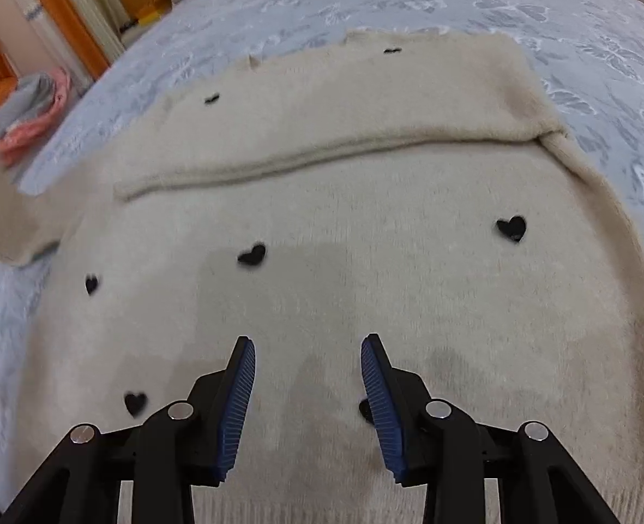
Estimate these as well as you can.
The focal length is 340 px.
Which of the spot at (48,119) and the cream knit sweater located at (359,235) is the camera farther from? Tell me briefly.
I think the spot at (48,119).
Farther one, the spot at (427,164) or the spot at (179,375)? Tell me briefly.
The spot at (427,164) is the more distant one.
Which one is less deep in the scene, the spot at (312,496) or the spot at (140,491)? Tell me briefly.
The nearer one is the spot at (140,491).
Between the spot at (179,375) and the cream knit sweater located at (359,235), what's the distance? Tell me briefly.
roughly 151 millimetres
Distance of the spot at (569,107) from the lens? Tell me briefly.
235 millimetres from the camera.
